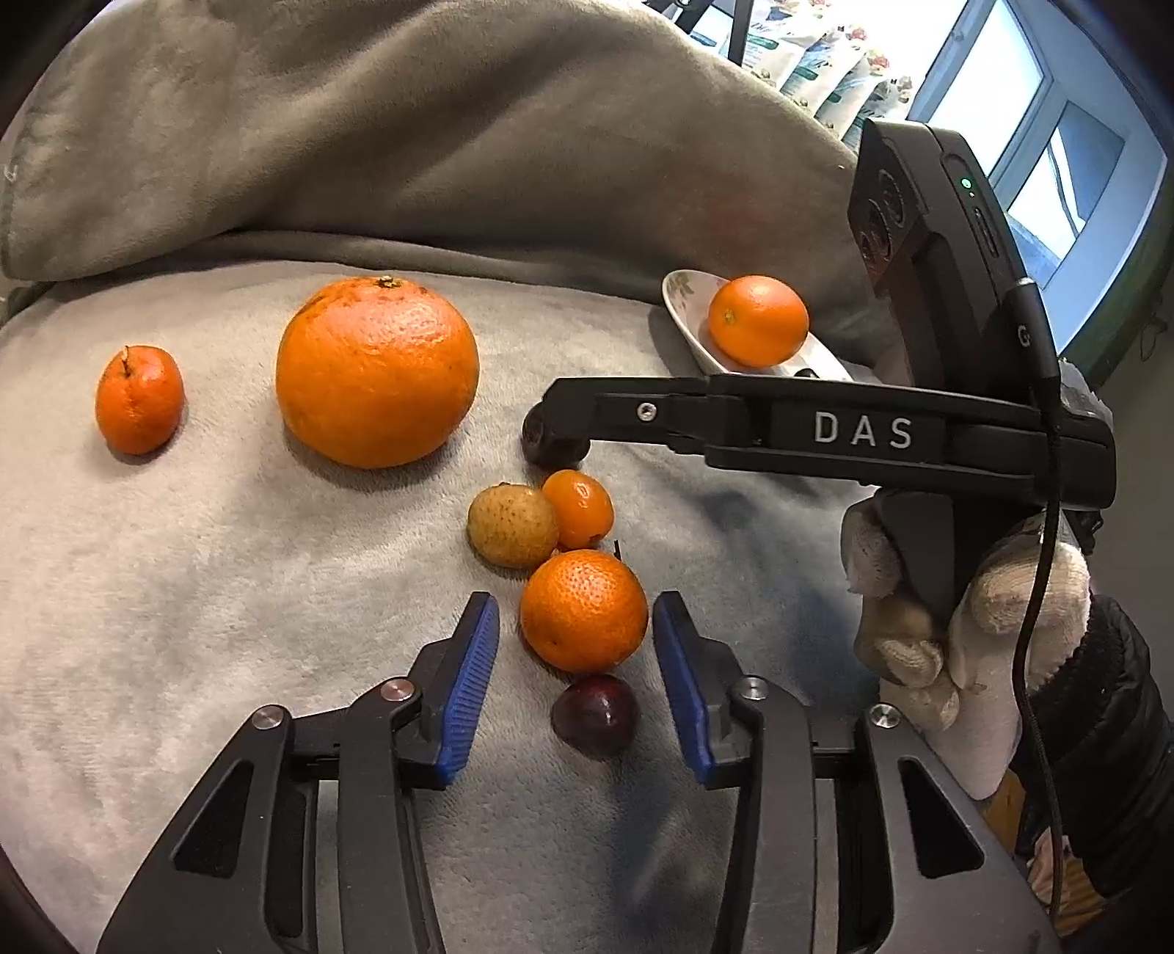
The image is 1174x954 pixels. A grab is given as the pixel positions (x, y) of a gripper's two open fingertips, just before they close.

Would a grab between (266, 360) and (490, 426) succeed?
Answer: Yes

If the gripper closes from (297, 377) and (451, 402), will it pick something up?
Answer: No

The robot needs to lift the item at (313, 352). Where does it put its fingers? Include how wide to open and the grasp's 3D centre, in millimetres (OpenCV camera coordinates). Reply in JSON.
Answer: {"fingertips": [[266, 358], [496, 412]], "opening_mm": 89, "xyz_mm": [-70, -36, 140]}

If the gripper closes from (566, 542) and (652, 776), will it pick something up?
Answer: Yes

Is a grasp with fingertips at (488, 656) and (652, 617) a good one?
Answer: Yes

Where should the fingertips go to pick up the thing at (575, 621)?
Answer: [[511, 688], [657, 632]]

